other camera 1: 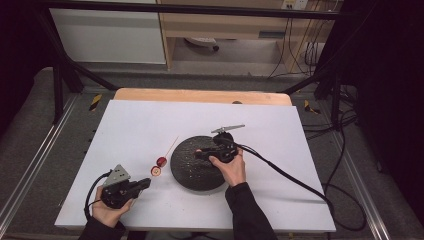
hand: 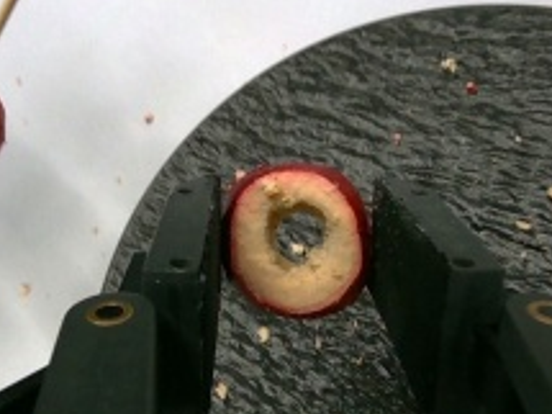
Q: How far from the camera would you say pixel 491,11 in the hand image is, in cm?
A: Maybe 17.8 centimeters.
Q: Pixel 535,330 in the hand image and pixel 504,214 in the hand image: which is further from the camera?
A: The farther one is pixel 504,214 in the hand image.
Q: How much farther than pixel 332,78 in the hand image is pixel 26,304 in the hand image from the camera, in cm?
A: Approximately 3.8 centimeters.
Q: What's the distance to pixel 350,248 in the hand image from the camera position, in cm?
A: That's 8.4 centimeters.
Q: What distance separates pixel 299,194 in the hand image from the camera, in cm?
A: Somewhere near 8.6 centimeters.
